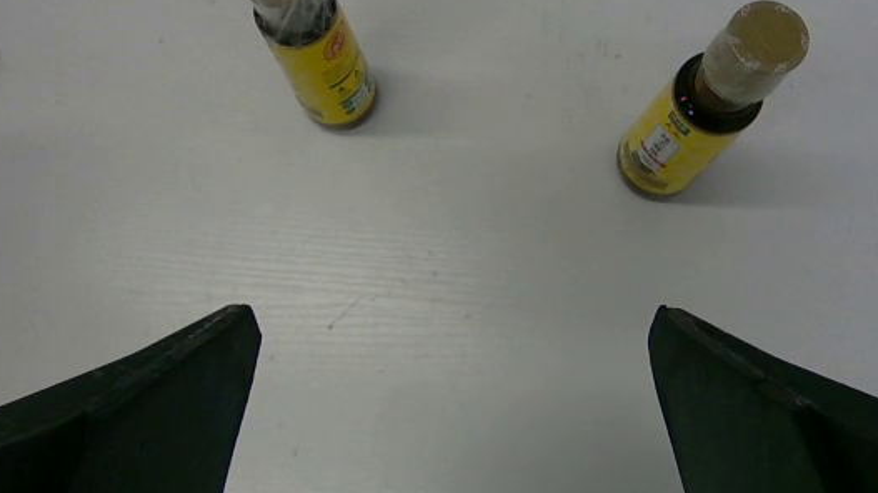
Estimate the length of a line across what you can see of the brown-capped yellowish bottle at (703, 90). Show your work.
Real size ~ 3.5 cm
Edge pixels: (680, 68), (743, 128)
Apparent size = sqrt((743 - 680)**2 + (128 - 68)**2) = 87 px
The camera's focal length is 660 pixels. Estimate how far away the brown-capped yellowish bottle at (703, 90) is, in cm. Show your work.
Distance from the camera = focal length * real size / apparent size = 660 * 3.5 / 87 = 26.6 cm
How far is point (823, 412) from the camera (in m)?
0.082
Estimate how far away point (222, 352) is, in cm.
13.0
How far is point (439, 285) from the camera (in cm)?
35.8
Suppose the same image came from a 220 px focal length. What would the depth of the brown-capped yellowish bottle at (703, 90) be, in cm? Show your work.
Distance from the camera = focal length * real size / apparent size = 220 * 3.5 / 87 = 8.9 cm
